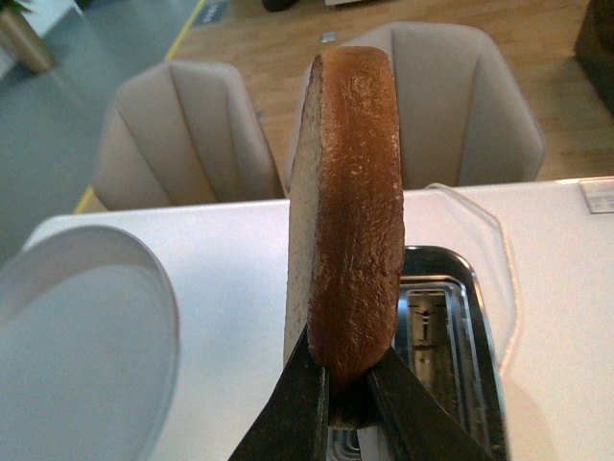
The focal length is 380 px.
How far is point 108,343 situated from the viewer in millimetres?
255

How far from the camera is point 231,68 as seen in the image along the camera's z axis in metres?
0.83

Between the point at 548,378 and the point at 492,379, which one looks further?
the point at 548,378

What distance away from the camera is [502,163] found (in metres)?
0.74

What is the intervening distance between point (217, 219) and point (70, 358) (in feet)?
1.76

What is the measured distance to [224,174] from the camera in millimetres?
973

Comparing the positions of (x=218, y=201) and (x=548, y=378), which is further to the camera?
(x=218, y=201)

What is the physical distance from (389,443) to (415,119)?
0.81 metres

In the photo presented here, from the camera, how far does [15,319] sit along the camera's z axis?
0.29 m

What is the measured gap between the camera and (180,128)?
3.060 feet

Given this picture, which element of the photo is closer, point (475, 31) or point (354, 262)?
point (354, 262)

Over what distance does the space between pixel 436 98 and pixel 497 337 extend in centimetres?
47.7

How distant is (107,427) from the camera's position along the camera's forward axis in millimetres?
219

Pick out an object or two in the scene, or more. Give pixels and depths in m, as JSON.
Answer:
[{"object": "bread", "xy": [350, 212], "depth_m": 0.080}]

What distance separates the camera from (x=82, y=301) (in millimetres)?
280

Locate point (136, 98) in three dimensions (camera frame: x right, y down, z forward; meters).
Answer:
(-0.402, -0.321, 0.894)

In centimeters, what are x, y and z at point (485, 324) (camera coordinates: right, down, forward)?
(16.3, 8.1, 34.6)

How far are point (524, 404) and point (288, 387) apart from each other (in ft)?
1.68
